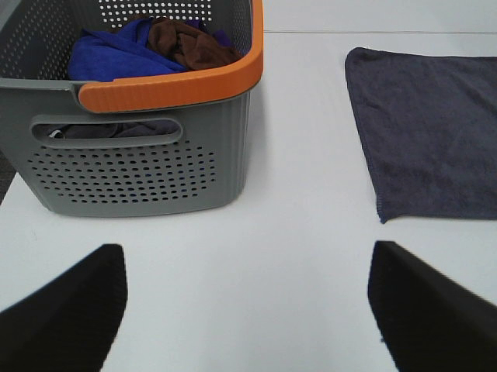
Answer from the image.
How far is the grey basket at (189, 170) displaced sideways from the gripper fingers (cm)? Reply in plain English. The lateral offset of the grey basket at (189, 170) from the gripper fingertips is 5.3 cm to the left.
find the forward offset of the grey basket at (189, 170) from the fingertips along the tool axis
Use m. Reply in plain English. The grey basket at (189, 170) lies ahead of the gripper tips, along the gripper axis, by 0.247 m.
